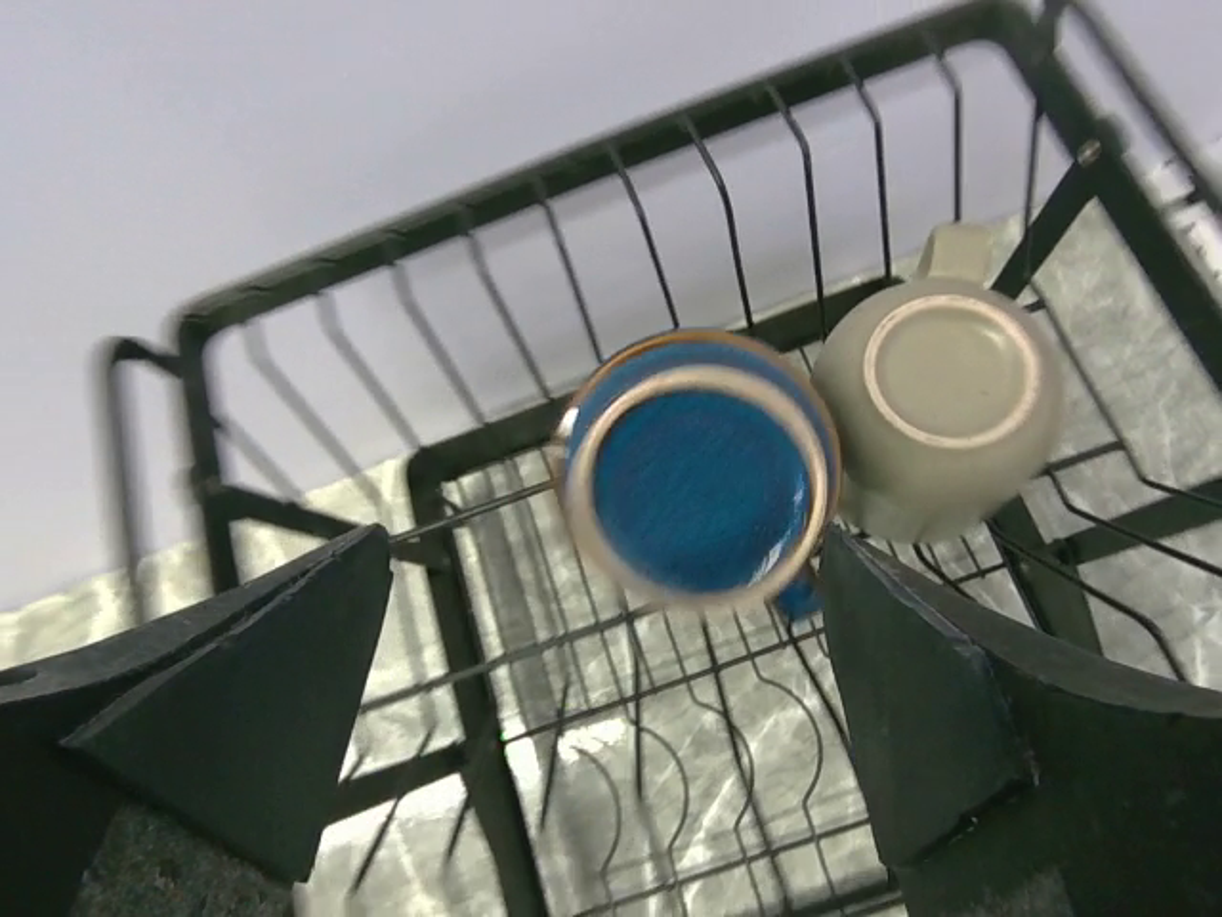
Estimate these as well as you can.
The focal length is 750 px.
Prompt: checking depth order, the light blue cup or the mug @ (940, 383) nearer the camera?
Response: The light blue cup

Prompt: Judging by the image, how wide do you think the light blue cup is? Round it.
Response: Roughly 0.06 m

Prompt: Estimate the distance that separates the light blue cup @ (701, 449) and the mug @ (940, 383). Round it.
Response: Roughly 0.07 m

